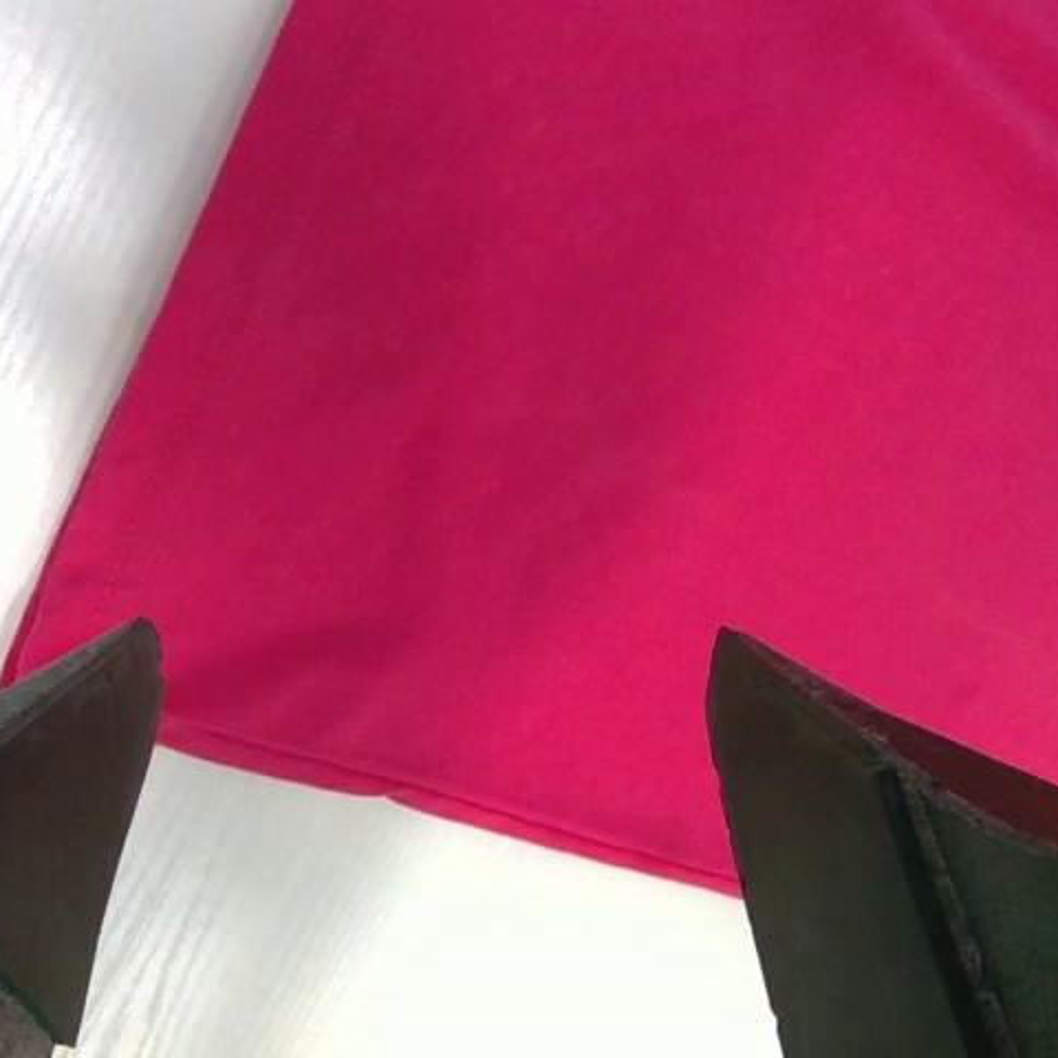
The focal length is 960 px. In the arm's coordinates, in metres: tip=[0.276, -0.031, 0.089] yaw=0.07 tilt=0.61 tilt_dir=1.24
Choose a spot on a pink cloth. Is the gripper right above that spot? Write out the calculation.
Pink cloth: at (794, 320)
Where the gripper would land: (339, 502)
Error right in the image ≈ 0.115 m
Error up in the image ≈ 0.040 m
Image right, in the arm's axes = (cos(yaw), sin(yaw)) = (cos(0.07), sin(0.07)) = (0.998, 0.070)
Image up, in the arm's axes = (-sin(yaw), cos(yaw)) = (-0.070, 0.998)
Move = error right * image right + error up * image up = 0.115 * (0.998, 0.070) + 0.040 * (-0.070, 0.998) = (0.112, 0.048) m
Goal = tip + move = (0.276, -0.031) + (0.112, 0.048) = (0.388, 0.017) m
Distance to move = sqrt(0.112^2 + 0.048^2) = 0.122 m
Lined up (within 0.02 m)? 0.122 >= 0.02, so no
